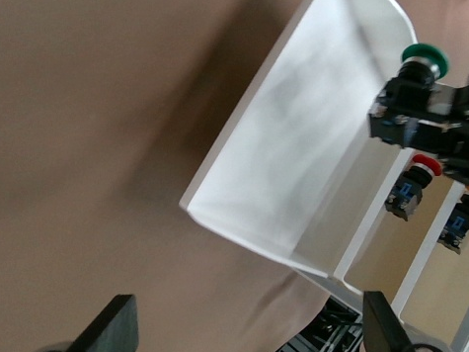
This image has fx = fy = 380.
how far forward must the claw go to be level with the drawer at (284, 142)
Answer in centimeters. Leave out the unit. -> 23.3
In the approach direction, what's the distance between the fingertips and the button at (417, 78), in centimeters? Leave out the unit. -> 16.3
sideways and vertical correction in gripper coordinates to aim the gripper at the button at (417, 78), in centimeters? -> right by 12.7 / up by 11.3
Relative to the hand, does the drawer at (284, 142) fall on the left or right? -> right
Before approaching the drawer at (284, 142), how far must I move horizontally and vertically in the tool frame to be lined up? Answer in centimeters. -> right by 1.8 / up by 5.6
